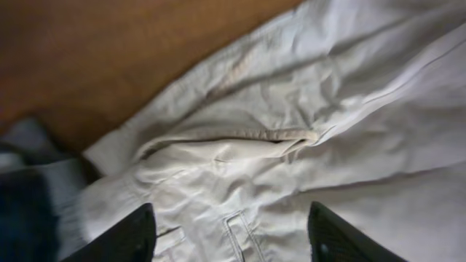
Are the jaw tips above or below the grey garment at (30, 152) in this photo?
In the photo, the jaw tips are below the grey garment at (30, 152).
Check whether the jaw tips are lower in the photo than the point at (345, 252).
No.
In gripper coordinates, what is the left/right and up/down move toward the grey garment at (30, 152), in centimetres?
Move 20.7 centimetres left and 5.2 centimetres down.
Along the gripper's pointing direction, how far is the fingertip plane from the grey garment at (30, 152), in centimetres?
About 13.4 centimetres, forward only.
